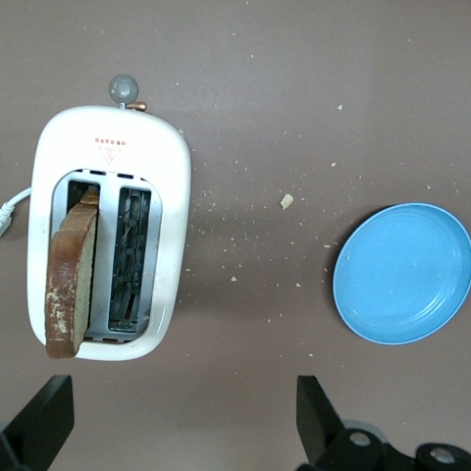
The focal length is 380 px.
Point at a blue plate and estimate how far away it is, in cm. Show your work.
Location: (406, 264)
Opposite edges: (350, 327), (457, 220)
Span in the image = √((457 - 350)² + (327 - 220)²) = 151 px
Real span ≈ 20.0 cm
Depth = focal length · real span / span in the image = 380 · 20.0 / 151 = 50.3 cm
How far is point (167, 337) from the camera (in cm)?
52.1
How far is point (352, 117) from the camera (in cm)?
47.5
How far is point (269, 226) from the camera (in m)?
0.497
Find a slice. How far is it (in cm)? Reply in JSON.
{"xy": [71, 257], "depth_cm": 24.8}
